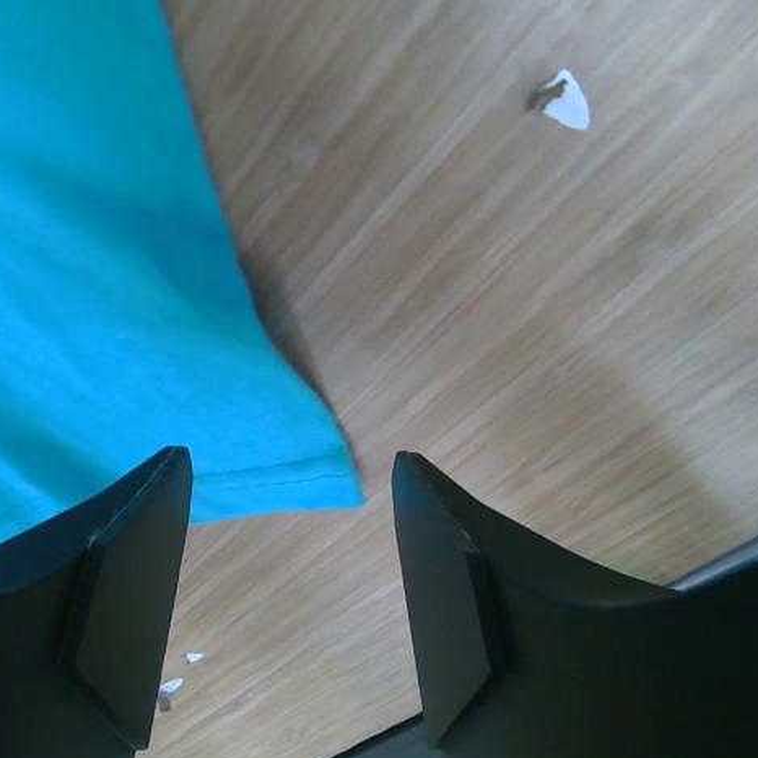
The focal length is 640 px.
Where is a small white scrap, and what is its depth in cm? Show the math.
Location: (563, 101)
Edge pixels: (548, 83), (588, 128)
Size in the image = sqrt((588 - 548)^2 + (128 - 83)^2) = 60 px
True size: about 1.4 cm
Distance from the camera = focal length * true size / size in the image = 640 * 1.4 / 60 = 14.9 cm
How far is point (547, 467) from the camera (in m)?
0.197
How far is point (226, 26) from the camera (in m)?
0.135
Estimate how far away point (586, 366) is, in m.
0.175
